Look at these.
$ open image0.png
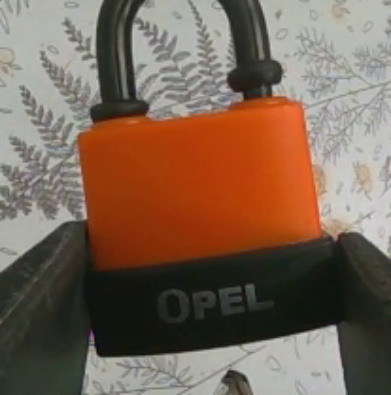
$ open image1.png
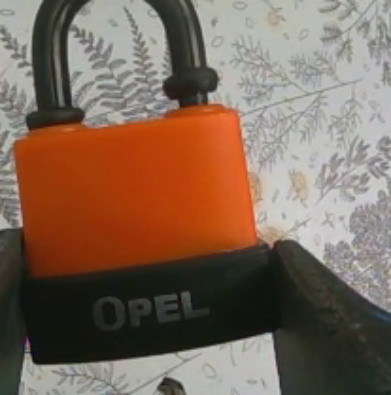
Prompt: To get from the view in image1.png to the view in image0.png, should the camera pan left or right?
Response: left

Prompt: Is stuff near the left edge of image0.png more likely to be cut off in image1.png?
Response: yes

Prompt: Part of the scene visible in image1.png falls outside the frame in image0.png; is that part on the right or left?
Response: right

